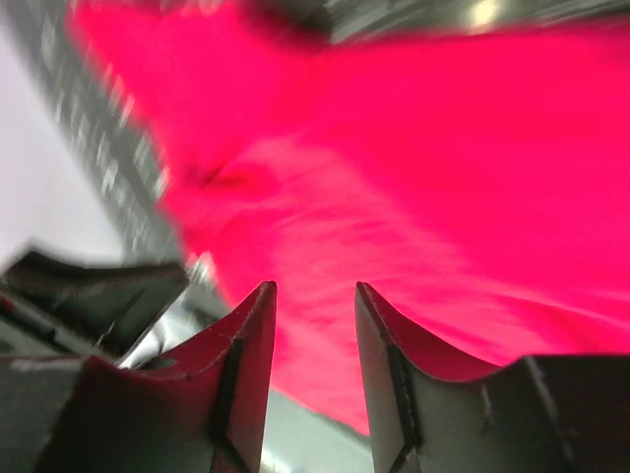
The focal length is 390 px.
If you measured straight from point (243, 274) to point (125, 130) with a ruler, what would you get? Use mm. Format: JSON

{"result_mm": 204}

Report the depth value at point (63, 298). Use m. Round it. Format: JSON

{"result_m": 0.25}

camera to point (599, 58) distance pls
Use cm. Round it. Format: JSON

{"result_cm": 13}

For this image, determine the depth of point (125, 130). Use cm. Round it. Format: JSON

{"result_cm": 42}

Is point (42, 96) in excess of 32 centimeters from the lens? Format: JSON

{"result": true}

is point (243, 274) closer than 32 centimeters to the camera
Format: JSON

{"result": false}

